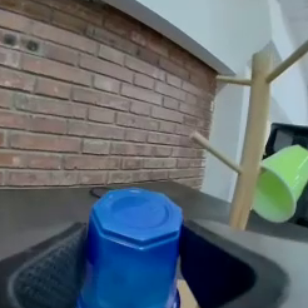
the blue cup located at 133,261 depth value	8.4 cm
distance from camera to the surface at 127,215	9.7 cm
sensor-to-surface at 186,175 distance	110.3 cm
depth at the surface at 151,210	10.2 cm
